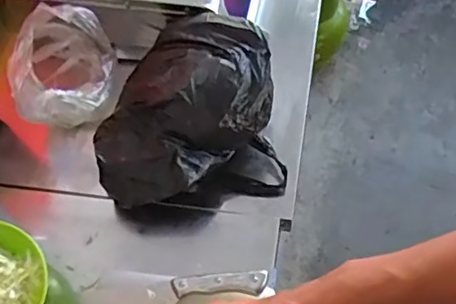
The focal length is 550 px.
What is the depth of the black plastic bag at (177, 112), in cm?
70.1
